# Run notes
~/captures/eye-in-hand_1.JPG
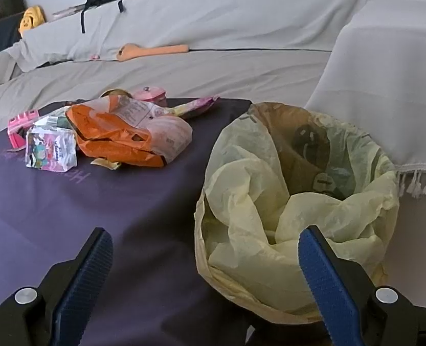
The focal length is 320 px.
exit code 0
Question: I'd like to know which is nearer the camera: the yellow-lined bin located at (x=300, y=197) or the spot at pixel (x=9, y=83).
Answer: yellow-lined bin located at (x=300, y=197)

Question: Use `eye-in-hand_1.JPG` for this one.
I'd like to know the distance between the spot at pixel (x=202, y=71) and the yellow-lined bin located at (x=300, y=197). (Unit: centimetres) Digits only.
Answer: 65.6

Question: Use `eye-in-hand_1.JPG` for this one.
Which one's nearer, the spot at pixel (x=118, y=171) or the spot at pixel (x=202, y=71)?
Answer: spot at pixel (x=118, y=171)

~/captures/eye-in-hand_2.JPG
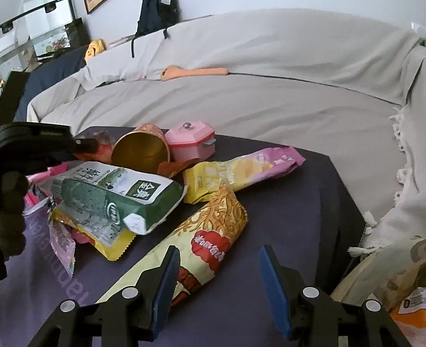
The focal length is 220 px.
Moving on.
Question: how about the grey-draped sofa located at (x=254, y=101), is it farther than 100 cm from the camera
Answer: no

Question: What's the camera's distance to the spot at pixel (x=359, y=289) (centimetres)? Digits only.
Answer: 11.4

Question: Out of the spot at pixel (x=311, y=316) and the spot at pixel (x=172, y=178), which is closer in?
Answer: spot at pixel (x=311, y=316)

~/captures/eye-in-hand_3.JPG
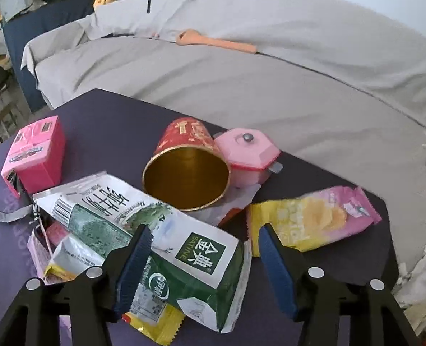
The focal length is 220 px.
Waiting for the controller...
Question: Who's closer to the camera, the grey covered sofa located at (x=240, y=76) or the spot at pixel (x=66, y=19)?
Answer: grey covered sofa located at (x=240, y=76)

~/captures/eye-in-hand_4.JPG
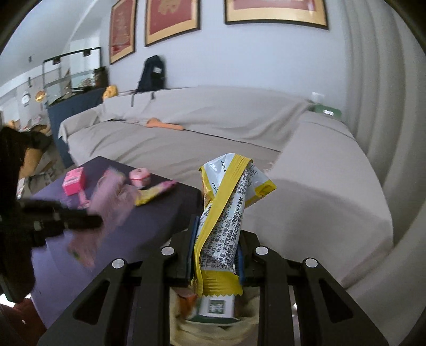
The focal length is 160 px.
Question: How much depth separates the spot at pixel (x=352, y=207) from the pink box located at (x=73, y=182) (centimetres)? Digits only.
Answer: 21.7

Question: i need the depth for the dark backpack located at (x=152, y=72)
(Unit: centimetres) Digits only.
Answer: 116.0

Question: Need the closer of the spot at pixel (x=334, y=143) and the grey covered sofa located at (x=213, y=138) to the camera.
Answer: spot at pixel (x=334, y=143)

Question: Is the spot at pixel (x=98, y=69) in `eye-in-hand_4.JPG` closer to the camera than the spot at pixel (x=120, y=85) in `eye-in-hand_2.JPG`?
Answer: no

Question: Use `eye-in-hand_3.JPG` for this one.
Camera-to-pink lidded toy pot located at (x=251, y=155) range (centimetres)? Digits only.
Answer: 21.1

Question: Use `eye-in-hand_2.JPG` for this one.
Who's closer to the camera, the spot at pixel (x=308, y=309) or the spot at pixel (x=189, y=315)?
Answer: spot at pixel (x=308, y=309)

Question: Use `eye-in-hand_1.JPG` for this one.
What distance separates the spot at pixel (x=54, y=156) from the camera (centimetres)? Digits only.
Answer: 43.1

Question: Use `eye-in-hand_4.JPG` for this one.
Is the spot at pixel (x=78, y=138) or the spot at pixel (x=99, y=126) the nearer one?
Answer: spot at pixel (x=78, y=138)

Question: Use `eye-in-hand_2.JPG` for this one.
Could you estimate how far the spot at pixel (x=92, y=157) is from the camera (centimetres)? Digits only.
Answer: 24.5

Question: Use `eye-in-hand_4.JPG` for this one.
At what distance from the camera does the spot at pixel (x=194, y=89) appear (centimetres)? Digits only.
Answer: 96.2

